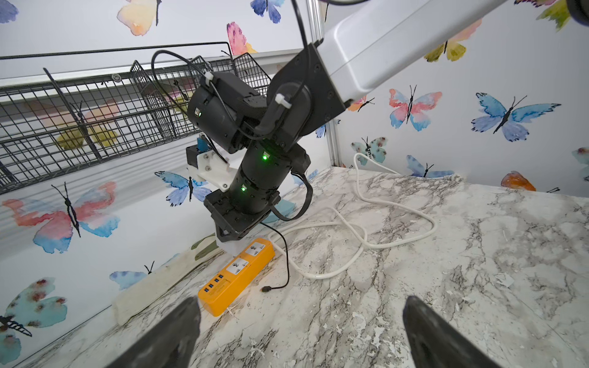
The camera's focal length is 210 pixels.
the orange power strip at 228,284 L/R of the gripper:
left
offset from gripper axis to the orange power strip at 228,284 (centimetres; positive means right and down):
(-12.3, 22.2)
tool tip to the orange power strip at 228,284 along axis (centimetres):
19.3
